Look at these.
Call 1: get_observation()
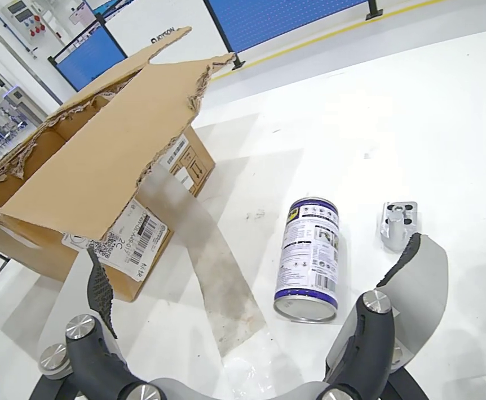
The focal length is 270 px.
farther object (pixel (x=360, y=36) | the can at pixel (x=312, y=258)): pixel (x=360, y=36)
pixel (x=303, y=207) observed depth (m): 0.2
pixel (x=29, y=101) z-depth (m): 4.3
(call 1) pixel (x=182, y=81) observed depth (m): 0.3
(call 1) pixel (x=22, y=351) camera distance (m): 0.4
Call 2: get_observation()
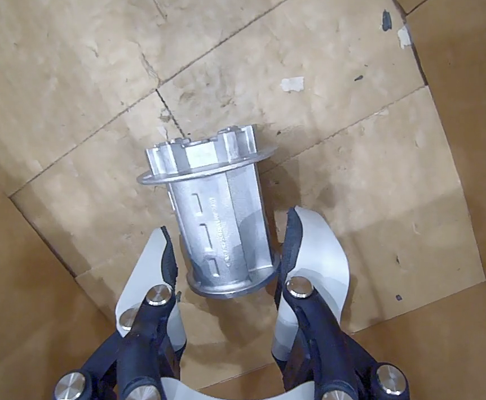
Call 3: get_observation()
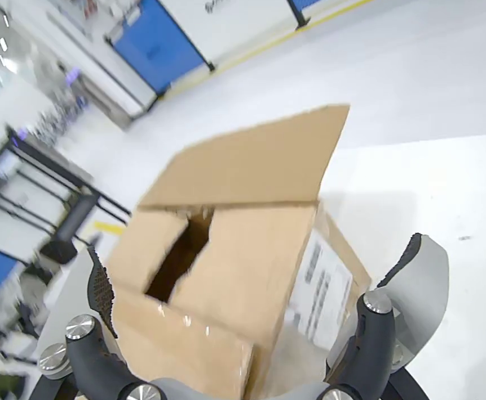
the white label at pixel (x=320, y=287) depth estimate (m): 0.2
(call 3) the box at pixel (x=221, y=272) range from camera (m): 0.2
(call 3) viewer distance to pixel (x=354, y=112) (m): 1.6
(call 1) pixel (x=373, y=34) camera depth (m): 2.1
